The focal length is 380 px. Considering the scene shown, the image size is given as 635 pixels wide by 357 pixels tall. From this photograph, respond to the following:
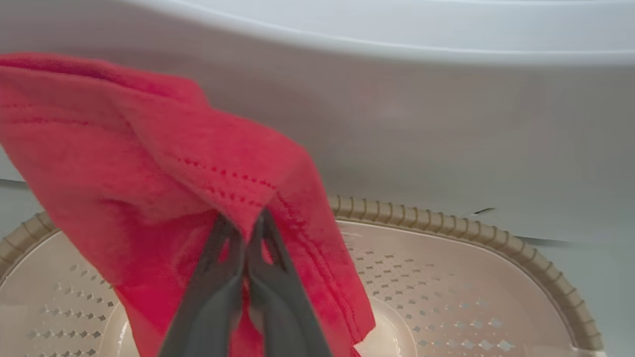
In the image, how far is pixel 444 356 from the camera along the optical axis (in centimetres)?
27.3

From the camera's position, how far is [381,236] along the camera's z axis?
7.88 inches

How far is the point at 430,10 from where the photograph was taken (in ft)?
0.40

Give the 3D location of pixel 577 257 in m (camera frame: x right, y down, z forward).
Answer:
(0.254, 0.078, 0.408)

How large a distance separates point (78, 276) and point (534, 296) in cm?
23.8

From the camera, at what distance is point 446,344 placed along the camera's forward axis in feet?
0.88

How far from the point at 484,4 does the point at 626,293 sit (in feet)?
1.40

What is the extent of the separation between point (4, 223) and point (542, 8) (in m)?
0.35

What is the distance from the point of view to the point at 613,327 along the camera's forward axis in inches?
15.80

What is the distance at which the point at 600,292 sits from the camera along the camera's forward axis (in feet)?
1.33

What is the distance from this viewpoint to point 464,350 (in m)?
0.26

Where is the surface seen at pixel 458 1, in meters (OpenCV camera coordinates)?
(0.042, -0.054, 0.121)

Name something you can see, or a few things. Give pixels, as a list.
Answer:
- basket (454, 226)
- clothes (130, 152)

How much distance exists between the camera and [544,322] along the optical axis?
20.2 cm

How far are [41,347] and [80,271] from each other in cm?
4.4
